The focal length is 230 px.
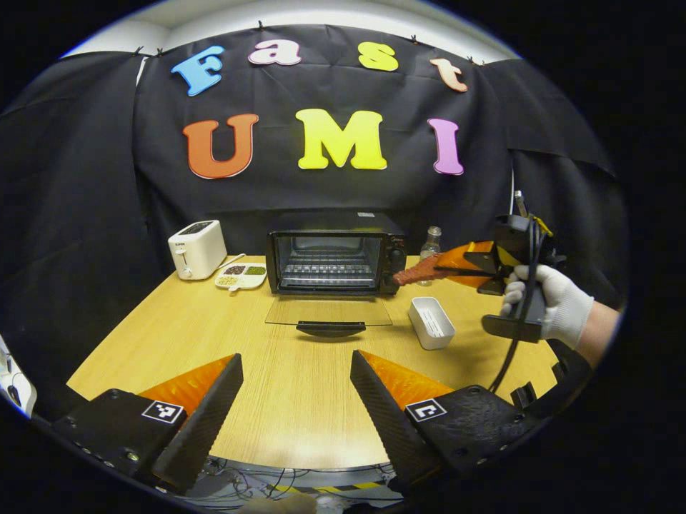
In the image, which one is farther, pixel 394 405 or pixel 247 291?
pixel 247 291

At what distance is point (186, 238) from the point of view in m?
0.516

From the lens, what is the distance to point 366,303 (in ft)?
1.817

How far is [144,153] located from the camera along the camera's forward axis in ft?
1.693

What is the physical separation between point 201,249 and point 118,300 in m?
0.469

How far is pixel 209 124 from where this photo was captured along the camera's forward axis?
1.975 ft

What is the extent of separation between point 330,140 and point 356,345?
765 millimetres

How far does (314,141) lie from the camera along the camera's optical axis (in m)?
0.738

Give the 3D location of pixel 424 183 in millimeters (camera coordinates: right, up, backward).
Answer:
(343, 334, -852)

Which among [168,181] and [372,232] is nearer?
[372,232]

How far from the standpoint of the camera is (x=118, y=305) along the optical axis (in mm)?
518

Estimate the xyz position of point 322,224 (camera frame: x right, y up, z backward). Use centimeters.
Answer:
(-4.9, 9.1, -55.4)

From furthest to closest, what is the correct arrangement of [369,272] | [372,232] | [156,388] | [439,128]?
[439,128]
[369,272]
[372,232]
[156,388]

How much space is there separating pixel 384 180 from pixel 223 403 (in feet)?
2.906

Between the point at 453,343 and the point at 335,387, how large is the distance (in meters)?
0.267

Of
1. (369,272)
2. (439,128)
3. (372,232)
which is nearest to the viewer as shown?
(372,232)

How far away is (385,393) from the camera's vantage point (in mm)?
93

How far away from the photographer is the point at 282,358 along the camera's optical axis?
36.5 centimetres

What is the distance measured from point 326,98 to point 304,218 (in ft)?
1.878

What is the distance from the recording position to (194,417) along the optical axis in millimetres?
55

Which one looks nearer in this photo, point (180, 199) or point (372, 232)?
point (372, 232)

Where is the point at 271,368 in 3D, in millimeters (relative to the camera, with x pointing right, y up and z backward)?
(-115, -222, -340)

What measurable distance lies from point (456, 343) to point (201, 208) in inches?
36.65
